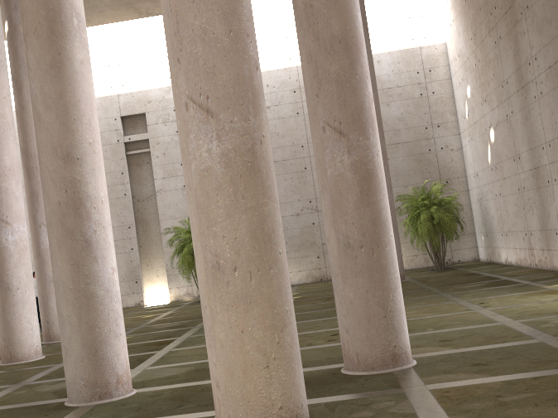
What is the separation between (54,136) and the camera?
8909 millimetres

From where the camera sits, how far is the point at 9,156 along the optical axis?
47.7 ft

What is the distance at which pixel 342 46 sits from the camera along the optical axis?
27.9ft

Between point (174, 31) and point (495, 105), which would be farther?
point (495, 105)

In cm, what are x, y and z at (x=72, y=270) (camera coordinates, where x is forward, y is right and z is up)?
(882, -250, -74)

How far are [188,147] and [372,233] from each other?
2.98 meters

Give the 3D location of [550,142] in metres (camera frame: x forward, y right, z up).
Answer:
(17.63, 6.43, 1.57)

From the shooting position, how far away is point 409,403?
6.69 metres

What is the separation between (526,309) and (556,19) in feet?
23.7

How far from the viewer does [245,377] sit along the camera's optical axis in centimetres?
597

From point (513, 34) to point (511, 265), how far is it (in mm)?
7310

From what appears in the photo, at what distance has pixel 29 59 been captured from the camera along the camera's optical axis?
908 cm

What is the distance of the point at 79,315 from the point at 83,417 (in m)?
1.30

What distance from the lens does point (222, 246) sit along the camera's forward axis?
6036mm

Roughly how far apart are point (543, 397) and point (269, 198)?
9.39 feet

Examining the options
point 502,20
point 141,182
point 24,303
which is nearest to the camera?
point 24,303

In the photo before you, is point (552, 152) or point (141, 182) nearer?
point (552, 152)

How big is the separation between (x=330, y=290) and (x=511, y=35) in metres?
9.01

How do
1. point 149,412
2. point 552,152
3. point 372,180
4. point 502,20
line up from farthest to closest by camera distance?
point 502,20 → point 552,152 → point 372,180 → point 149,412

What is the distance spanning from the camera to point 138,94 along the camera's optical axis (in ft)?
92.5

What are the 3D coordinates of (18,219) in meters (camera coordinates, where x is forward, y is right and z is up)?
(14.49, -5.19, -0.21)

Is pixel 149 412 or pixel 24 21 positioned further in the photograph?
pixel 24 21

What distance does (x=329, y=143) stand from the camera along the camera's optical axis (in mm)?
8516
